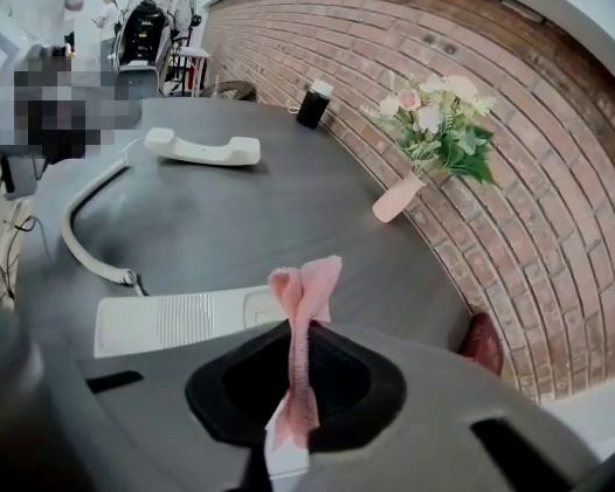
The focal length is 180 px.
- depth margin point x=430, y=310 over point x=150, y=291: 0.18 m
- greater camera distance (the cloth located at x=301, y=324, point x=195, y=215): Point x=195, y=215
- measured distance the cloth located at x=301, y=324 to point x=195, y=215: 0.21 m
- how much farther point x=380, y=117 is than point x=186, y=227: 0.05 m
- distance camera to point x=239, y=139: 0.28 m
